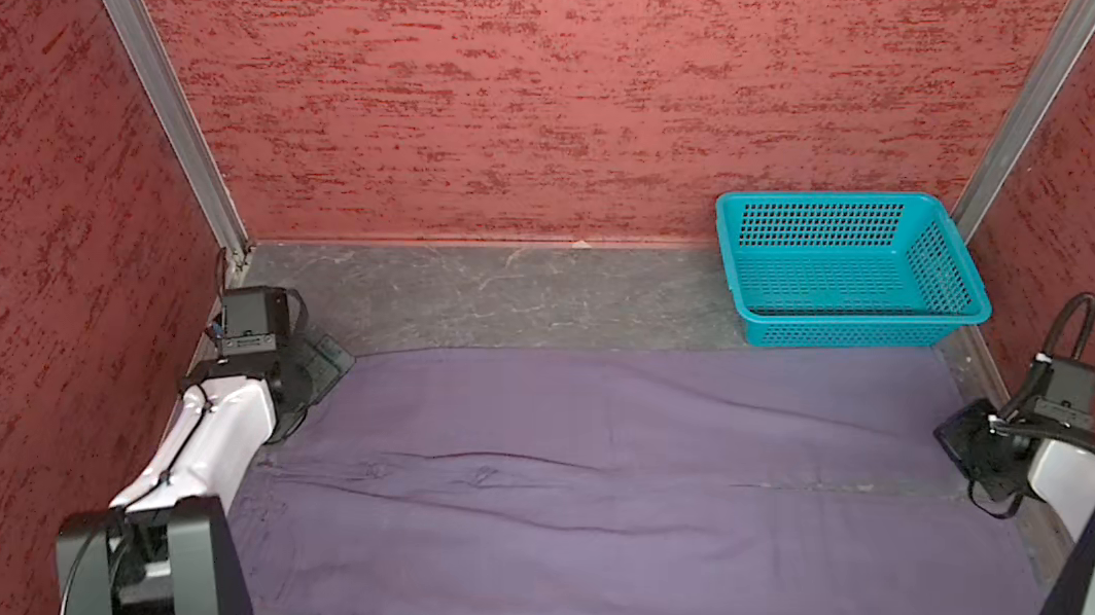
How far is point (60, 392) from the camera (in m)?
0.84
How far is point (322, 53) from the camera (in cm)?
100.1
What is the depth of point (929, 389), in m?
1.07
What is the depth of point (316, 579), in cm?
88.0
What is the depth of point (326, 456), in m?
0.97
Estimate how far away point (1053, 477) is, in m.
0.62
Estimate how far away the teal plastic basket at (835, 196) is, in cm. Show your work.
Edge pixels: (717, 195), (953, 197)
Actual span ≈ 37.1 cm
Span in pixels = √((953 - 717)² + (197 - 195)²) = 236 px
Focal length ≈ 750 px
Distance = focal length · actual span / span in pixels = 750 · 37.1 / 236 = 117.9 cm
